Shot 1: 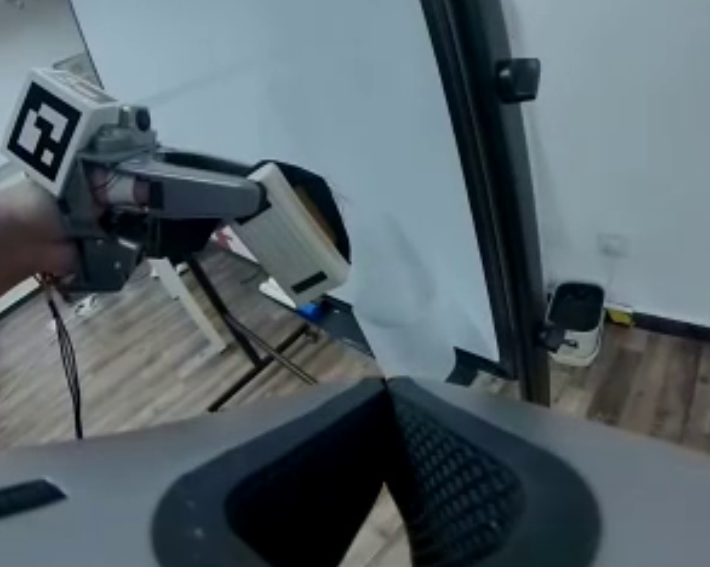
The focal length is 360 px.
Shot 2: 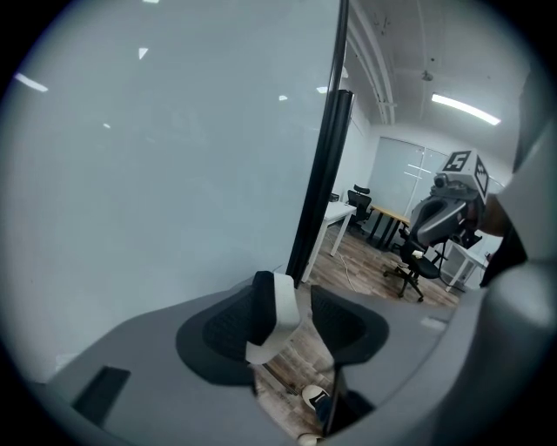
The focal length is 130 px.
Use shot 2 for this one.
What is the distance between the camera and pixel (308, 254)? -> 0.197 m.
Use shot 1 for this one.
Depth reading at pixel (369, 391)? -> It's about 0.103 m away.
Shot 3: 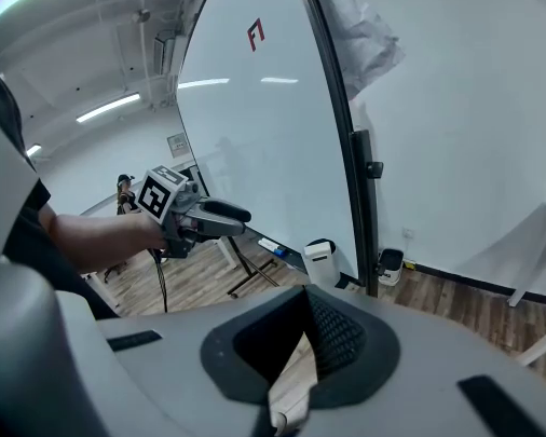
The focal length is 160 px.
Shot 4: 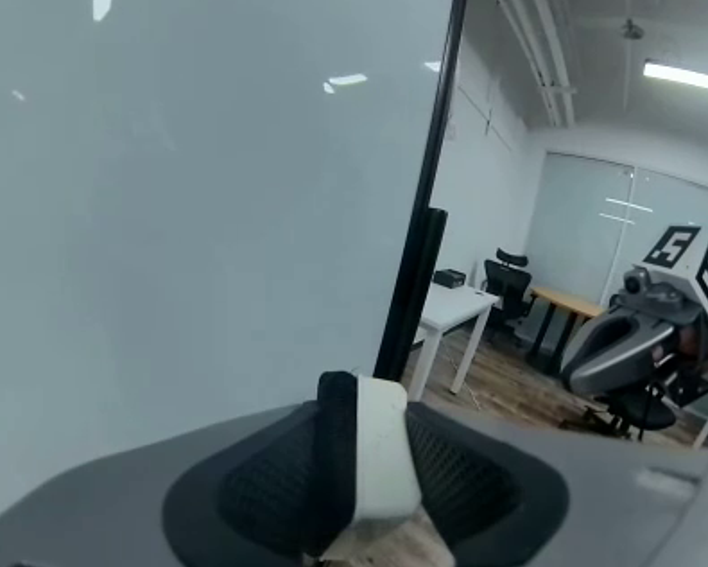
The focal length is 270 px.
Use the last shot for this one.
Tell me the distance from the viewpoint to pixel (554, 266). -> Roughly 2.827 m from the viewpoint.
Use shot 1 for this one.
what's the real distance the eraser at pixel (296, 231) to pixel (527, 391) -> Looks like 0.251 m.
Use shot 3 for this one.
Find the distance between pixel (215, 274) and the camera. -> Approximately 1.962 m.
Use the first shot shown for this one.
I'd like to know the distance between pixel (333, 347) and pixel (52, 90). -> I'd say 1.537 m.
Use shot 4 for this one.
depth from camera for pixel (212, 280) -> The depth is 0.118 m.
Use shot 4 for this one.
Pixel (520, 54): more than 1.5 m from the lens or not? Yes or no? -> Yes.
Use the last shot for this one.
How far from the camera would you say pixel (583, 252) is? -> Roughly 2.605 m.
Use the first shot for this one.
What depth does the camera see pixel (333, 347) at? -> Somewhere near 1.660 m.
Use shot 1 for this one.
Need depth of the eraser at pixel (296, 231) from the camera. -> It's roughly 0.271 m from the lens.
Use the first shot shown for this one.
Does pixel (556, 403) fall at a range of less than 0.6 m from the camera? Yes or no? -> No.
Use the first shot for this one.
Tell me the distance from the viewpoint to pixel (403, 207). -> Maybe 0.297 m.
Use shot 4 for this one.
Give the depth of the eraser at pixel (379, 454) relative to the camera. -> Roughly 0.099 m.
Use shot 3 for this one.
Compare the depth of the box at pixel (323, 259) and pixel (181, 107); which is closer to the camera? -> That's the box at pixel (323, 259).
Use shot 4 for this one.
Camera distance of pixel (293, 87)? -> 0.111 m.
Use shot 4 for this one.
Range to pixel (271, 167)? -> The camera is 0.120 m from pixel (271, 167).
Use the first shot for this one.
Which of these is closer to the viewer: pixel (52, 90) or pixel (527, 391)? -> It's pixel (52, 90).
